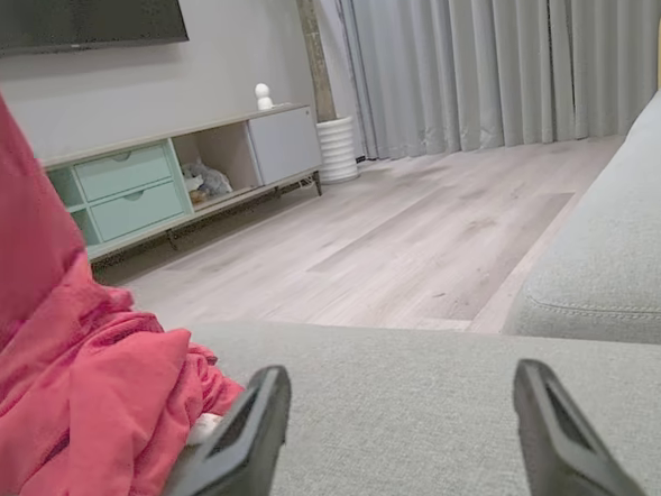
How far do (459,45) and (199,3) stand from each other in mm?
1554

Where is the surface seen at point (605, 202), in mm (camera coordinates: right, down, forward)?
(372, -63, 734)

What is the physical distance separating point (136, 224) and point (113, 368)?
2084mm

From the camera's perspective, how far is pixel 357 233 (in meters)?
2.270

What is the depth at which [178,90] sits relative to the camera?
9.566ft

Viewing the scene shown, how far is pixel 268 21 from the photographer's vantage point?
3.421 meters

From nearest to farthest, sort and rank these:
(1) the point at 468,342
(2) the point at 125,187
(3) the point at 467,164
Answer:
(1) the point at 468,342, (2) the point at 125,187, (3) the point at 467,164

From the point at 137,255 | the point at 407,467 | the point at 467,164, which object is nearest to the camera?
the point at 407,467

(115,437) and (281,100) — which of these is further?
(281,100)

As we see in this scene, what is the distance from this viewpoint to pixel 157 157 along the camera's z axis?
2.380 metres

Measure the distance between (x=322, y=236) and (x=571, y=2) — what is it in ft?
6.855

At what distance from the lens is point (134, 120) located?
8.905 ft

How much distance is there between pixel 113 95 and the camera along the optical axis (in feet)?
8.659

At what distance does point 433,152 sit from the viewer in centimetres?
389.9

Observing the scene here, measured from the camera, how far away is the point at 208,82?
3.055 meters

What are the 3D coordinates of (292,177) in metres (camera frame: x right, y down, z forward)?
(-0.189, -0.351, 3.004)

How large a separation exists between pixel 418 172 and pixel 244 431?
10.825 ft

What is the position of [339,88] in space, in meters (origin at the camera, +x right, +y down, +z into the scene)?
(0.074, -1.050, 3.936)

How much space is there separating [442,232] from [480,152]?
1767 mm

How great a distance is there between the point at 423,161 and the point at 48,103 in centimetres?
212.2

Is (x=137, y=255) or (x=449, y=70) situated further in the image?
(x=449, y=70)

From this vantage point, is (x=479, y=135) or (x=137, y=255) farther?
(x=479, y=135)

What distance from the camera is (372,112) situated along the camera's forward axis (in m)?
4.056
